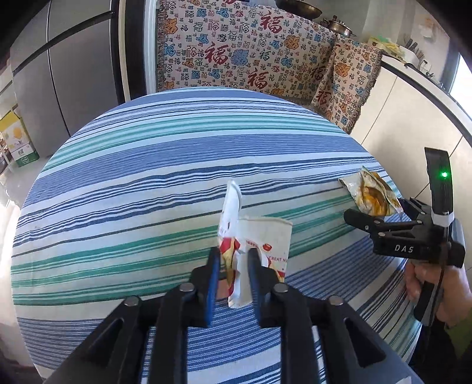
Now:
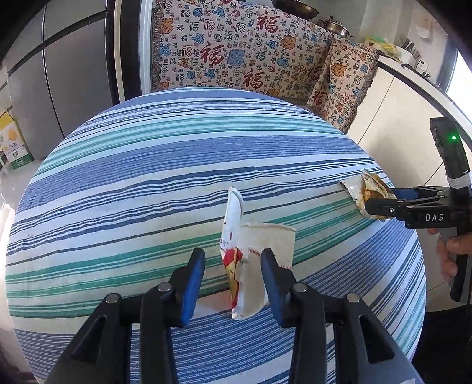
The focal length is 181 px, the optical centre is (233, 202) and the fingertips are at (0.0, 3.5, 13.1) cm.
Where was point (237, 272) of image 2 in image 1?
[234, 262]
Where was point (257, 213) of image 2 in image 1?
[256, 207]
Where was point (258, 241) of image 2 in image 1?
[255, 233]
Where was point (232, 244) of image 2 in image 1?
[230, 236]
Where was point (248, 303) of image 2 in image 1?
[244, 292]
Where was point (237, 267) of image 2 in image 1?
[234, 257]
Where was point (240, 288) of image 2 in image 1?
[237, 277]
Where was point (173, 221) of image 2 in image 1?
[175, 213]
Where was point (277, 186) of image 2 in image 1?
[276, 182]
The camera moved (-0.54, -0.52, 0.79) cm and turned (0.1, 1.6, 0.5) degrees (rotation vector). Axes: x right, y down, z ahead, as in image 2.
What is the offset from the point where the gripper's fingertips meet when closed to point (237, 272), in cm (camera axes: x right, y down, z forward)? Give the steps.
Same point in image 1: (234, 262)
Lens distortion: too large to triangulate
Depth ≈ 11.7 cm
Right of the camera ≈ 0.3 cm
Down from the camera ≈ 4.8 cm
From the fingertips = (right, down, depth) − fingertips = (0.3, 4.8, 11.7) − (0.0, 3.5, 13.1) = (0.3, 1.3, -1.4) cm
Between the fingers? yes
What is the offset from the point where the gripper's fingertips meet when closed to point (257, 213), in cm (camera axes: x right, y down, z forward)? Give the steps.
Same point in image 1: (256, 207)
Lens distortion: small
Without the rotation = (256, 207) rotated by (-0.1, -1.6, -0.5) degrees = (251, 207)
Shift in x = 251 − 257 = -6 px, too small to triangulate
Depth ≈ 16.9 cm
Right of the camera = (x − centre x) × depth ÷ focal length = (257 − 233) × 16.9 ÷ 181 = 2.2 cm
Down from the camera = (y − centre y) × depth ÷ focal length = (213 − 202) × 16.9 ÷ 181 = 1.0 cm
From the fingertips = (right, down, depth) − fingertips = (2.2, 1.0, 16.9) − (0.0, 3.5, 13.1) = (2.2, -2.5, 3.8) cm
Between the fingers? no
